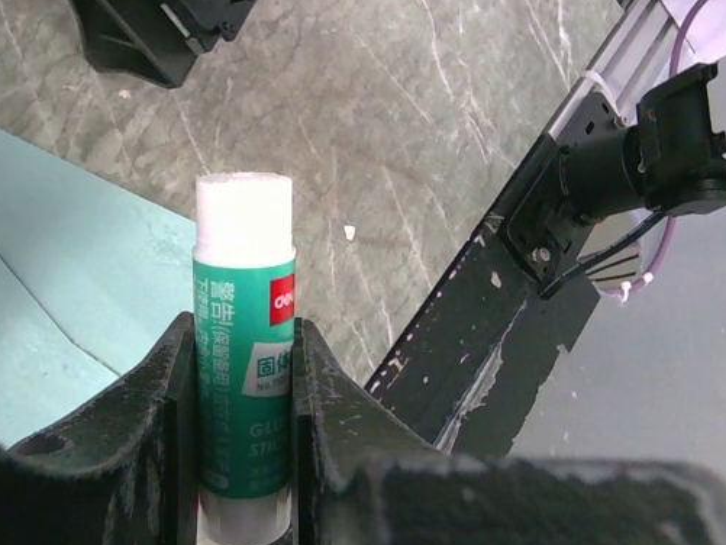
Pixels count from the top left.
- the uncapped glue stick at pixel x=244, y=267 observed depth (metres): 0.108
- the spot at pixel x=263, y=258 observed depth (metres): 0.109
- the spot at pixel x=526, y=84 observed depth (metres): 0.540
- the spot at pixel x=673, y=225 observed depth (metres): 0.624
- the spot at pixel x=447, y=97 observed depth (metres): 0.480
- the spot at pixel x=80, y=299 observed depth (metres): 0.295
